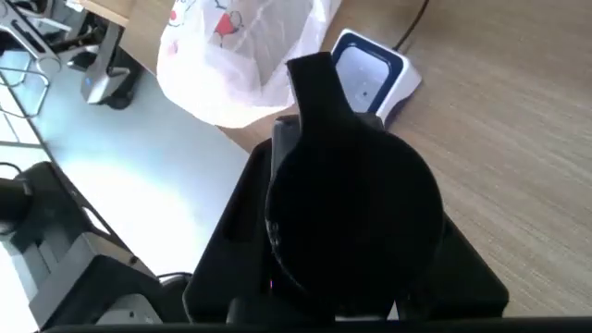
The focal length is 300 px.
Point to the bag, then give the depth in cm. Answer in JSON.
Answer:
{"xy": [241, 51], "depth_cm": 49.9}

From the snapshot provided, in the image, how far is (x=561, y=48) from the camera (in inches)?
11.92

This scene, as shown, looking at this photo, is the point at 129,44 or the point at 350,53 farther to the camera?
the point at 129,44

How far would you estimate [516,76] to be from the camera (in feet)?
1.048

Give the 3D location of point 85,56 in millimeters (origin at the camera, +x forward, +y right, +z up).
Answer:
(1670, -1164, 601)

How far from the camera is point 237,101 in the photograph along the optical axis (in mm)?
456

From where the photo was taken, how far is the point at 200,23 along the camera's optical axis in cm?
41.1

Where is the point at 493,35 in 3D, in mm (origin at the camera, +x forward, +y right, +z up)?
(334, 218, 143)

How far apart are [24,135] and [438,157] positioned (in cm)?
296.1

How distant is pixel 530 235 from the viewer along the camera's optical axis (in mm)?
300

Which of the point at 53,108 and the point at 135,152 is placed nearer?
the point at 135,152

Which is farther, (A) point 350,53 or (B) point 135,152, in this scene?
(B) point 135,152

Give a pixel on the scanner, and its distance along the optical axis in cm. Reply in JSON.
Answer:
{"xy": [371, 71], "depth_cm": 33.5}

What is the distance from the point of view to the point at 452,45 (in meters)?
0.354

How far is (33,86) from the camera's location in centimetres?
247.0

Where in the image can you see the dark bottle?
[351,213]

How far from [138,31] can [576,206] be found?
82.9 centimetres

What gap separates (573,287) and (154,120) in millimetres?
1840

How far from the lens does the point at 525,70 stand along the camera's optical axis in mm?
316

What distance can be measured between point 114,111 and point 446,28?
82.30 inches
